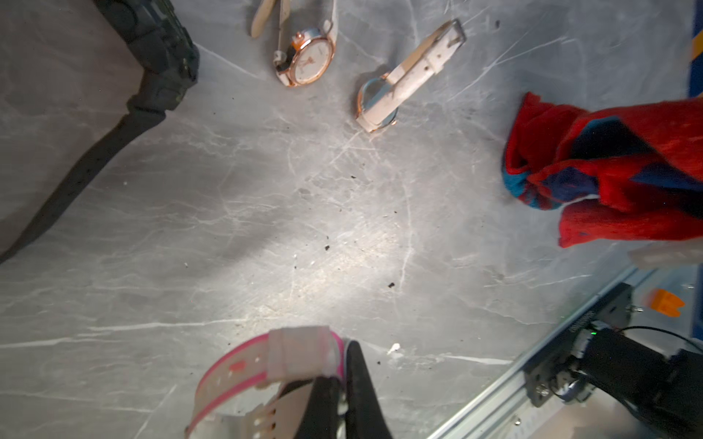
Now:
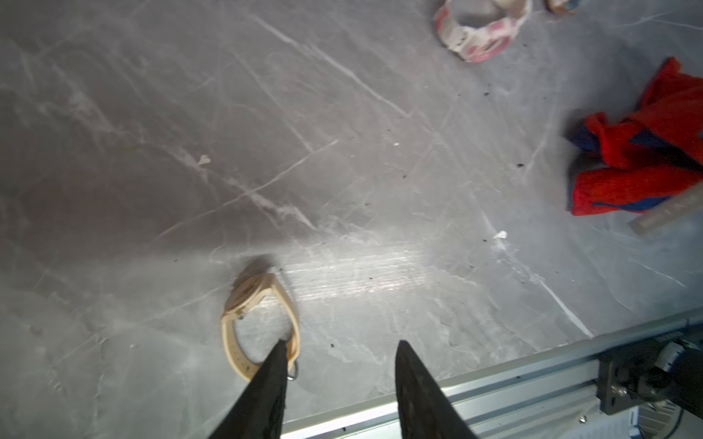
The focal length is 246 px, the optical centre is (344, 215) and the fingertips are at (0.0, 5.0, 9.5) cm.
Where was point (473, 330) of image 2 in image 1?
[395, 427]
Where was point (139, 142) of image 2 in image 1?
out of view
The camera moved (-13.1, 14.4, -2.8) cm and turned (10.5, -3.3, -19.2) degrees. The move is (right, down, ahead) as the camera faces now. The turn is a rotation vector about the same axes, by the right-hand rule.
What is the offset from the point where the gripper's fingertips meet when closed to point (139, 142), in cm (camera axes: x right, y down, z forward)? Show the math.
Same point in image 1: out of view, so can't triangulate
Depth by eye ≈ 15.2 cm
Right of the camera ≈ -12.6 cm
Down from the camera ≈ -4.3 cm
Offset = (right, down, depth) − fingertips = (-12.6, -4.3, 15.2) − (0.0, 5.0, 9.5) = (-12.6, -9.3, 5.7) cm
Is that point where the fingertips would close? no
